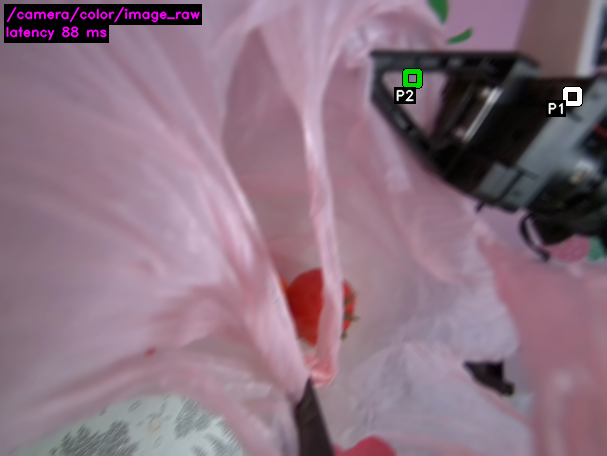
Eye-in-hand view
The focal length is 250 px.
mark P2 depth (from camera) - 15 cm
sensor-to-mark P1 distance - 12 cm
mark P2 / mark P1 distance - 7 cm
